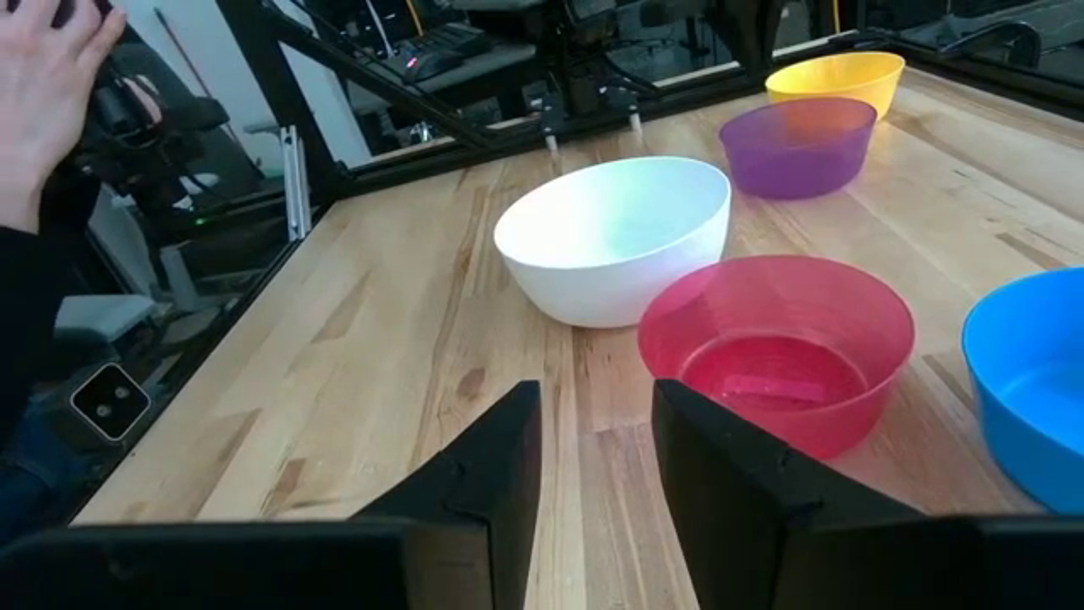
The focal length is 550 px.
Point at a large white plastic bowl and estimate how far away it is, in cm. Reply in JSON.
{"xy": [615, 229], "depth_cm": 43.1}
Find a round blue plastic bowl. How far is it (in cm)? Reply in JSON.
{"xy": [1025, 322], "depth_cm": 23.5}
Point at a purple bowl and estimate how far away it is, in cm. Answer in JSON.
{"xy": [796, 143], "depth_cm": 44.0}
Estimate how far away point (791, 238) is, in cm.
38.8
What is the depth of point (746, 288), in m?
0.300
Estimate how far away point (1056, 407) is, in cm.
22.9
